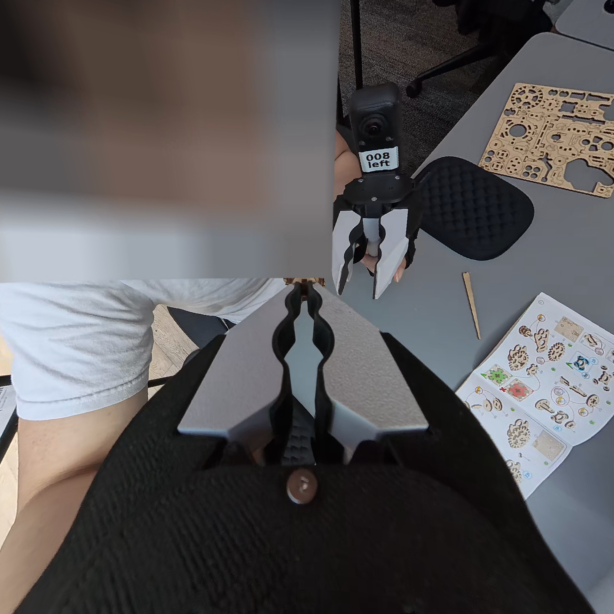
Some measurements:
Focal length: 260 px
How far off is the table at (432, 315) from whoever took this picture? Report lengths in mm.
The distance from the camera to the table at (432, 315) is 408 mm.
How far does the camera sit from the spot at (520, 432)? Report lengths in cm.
The range from the camera to the spot at (520, 432) is 35.0 cm.
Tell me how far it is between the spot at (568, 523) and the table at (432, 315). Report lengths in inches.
distance from the spot at (568, 523) to the table at (432, 315) is roughly 11.9 in
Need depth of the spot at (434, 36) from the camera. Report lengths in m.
Measured from the camera, the spot at (434, 36) is 1.295 m away.
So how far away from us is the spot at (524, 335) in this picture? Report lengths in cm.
The camera is separated from the spot at (524, 335) by 36.1 cm.
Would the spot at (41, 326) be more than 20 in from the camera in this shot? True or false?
false
